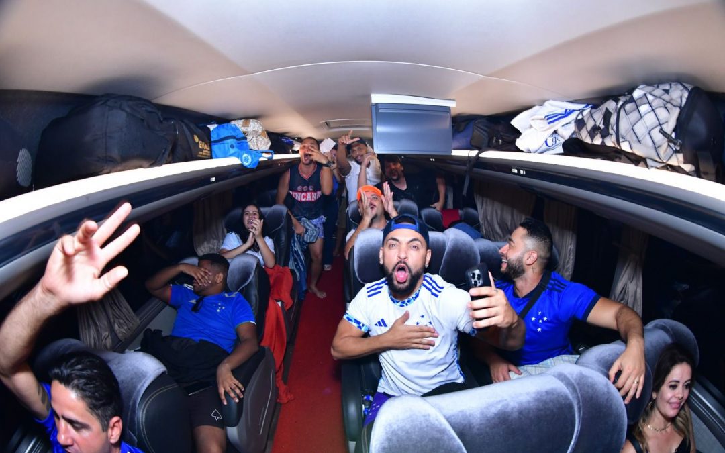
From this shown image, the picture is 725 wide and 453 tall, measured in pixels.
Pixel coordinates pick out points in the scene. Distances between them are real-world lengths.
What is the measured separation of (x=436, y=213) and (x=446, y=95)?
2258 millimetres

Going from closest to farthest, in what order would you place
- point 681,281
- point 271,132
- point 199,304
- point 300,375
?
1. point 681,281
2. point 199,304
3. point 300,375
4. point 271,132

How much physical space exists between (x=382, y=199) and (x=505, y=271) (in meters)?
1.63

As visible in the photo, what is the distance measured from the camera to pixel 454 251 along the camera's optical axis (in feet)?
9.28

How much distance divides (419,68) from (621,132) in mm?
1102

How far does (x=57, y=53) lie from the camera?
1229mm

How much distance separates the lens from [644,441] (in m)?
1.86

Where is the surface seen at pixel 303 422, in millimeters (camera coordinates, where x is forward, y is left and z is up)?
(3152, 551, -1817)

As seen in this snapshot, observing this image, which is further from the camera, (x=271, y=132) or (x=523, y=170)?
(x=271, y=132)

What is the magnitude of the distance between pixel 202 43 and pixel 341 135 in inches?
190

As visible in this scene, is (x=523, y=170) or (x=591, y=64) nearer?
(x=591, y=64)

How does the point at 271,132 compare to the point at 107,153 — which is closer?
the point at 107,153

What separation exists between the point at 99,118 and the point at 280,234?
2964mm

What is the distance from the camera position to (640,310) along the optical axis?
2455mm

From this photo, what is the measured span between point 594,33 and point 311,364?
12.5ft

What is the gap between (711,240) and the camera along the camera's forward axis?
3.71 feet

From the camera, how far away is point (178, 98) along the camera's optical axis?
7.21ft

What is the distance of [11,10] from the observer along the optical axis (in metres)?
0.92

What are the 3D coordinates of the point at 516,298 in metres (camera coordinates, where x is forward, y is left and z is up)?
(2.49, -1.13, -0.53)

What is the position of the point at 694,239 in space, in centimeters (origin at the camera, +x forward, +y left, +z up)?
(123, -120, -5)

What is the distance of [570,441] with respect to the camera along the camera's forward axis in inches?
43.3

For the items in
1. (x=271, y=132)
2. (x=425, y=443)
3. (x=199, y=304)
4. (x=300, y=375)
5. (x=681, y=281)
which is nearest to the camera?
(x=425, y=443)

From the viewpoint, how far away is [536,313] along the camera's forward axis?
2322 mm
